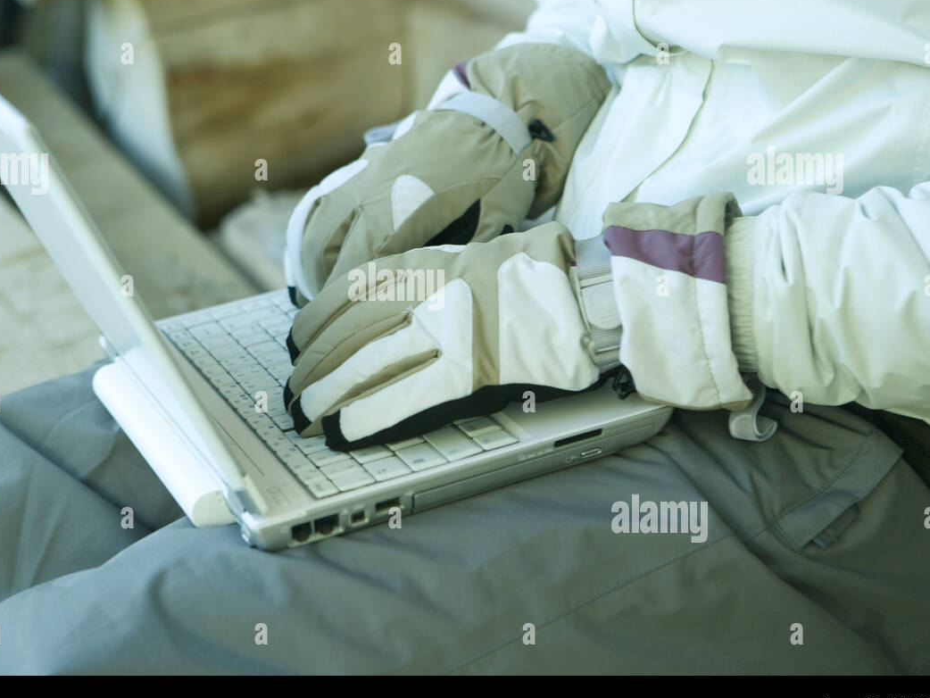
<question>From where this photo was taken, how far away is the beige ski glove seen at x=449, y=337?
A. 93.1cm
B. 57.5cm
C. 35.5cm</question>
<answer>A.</answer>
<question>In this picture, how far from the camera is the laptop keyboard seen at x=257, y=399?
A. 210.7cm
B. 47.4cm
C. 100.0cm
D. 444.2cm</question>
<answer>C.</answer>
